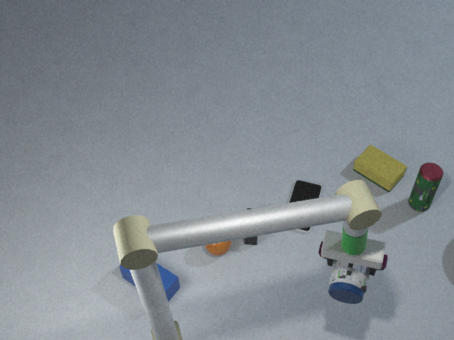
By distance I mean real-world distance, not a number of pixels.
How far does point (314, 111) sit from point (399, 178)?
1.023ft

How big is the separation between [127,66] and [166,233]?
104.5cm

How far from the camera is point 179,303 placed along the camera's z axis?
4.588 feet

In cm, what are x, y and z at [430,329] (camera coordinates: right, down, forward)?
(43.5, 34.2, 135.0)

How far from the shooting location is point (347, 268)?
45.93 inches

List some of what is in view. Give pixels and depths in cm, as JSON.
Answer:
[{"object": "sponge", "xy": [379, 168], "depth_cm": 156.6}]

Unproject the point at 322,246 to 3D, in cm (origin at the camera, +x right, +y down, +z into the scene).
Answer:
(17.1, 13.8, 113.3)

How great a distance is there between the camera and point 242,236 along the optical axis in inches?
37.38

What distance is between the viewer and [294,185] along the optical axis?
62.14 inches

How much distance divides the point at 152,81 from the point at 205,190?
422 mm

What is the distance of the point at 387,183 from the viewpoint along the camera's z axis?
154.7 centimetres

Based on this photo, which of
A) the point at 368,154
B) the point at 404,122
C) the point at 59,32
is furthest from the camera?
the point at 59,32

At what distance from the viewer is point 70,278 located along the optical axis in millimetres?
1441

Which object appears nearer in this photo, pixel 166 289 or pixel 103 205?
pixel 166 289

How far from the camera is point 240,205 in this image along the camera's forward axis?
1.554 metres

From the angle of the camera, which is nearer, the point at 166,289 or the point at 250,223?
the point at 250,223

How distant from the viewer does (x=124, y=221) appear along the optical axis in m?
0.918

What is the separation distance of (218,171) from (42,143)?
48.4 centimetres
